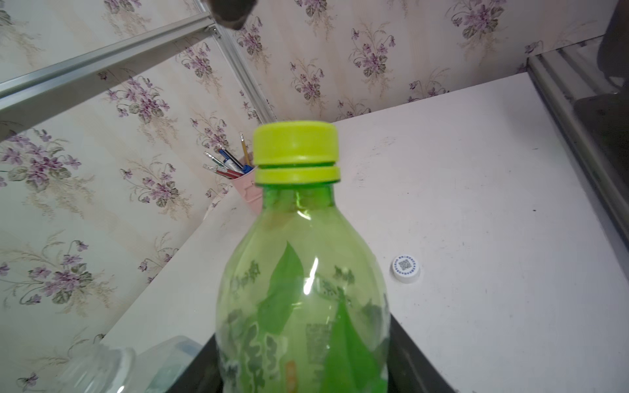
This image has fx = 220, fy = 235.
Width of the yellow-green cap at column 291, row 145 please.
1.8 cm
How long does the yellow-green cap at column 291, row 145 measure from end to end?
2.8 cm
What is the distance between the camera and the pink pen cup at column 243, row 183?
40.0 cm
What's the camera depth reading for the yellow-green cap at column 291, row 145?
6.8 cm
